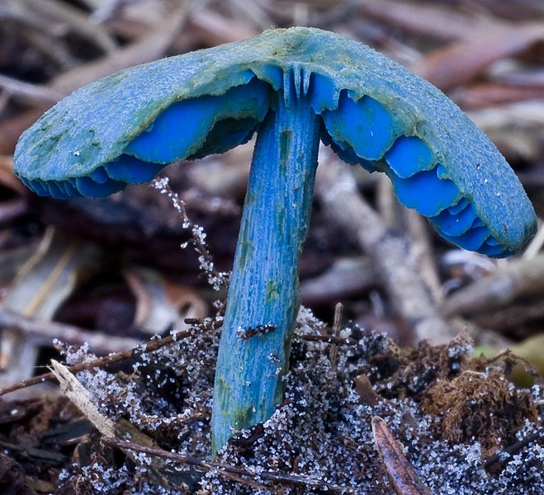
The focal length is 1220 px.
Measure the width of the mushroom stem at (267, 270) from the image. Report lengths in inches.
0.2 in
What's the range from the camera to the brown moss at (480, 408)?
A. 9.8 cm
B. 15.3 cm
A
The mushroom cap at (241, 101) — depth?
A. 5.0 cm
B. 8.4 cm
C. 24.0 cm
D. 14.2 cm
B
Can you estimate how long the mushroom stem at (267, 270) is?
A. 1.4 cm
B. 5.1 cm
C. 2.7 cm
C
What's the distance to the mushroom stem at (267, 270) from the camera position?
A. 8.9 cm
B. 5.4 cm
A
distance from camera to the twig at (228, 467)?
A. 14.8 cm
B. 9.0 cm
B
